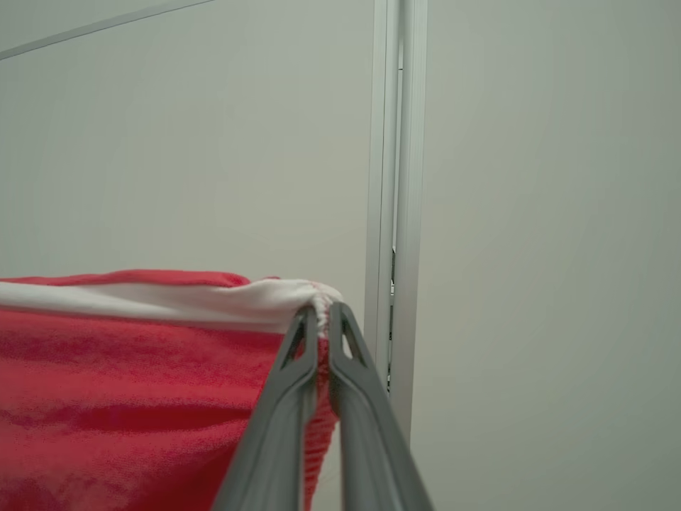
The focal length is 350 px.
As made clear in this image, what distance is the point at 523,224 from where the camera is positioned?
469 mm

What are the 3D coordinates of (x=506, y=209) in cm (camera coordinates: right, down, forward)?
(21.7, -5.9, 47.8)

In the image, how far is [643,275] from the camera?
424 millimetres

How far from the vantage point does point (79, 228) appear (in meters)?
0.677

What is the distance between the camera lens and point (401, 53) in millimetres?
531

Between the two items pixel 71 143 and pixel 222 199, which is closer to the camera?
pixel 222 199

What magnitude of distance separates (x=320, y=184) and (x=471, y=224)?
0.733 ft

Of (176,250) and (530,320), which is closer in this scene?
(530,320)

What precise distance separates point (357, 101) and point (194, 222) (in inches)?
13.07

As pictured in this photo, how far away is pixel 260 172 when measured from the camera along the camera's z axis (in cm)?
57.3

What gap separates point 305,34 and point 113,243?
503 mm

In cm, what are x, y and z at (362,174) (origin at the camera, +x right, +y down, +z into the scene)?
(3.1, -11.9, 52.8)

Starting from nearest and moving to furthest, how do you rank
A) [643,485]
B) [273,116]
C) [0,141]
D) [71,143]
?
1. [643,485]
2. [273,116]
3. [71,143]
4. [0,141]

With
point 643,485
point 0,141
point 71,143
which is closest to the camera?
point 643,485

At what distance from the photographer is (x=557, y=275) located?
45.2 cm

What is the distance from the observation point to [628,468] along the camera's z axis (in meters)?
0.401

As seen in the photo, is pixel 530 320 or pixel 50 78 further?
pixel 50 78

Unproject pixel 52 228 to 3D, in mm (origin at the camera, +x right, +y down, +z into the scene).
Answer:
(-607, -59, 699)

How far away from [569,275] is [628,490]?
0.263 metres

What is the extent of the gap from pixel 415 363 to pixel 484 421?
4.44 inches

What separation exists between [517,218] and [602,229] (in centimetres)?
9.5

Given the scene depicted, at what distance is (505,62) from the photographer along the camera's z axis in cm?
49.5

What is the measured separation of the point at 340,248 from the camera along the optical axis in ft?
1.733
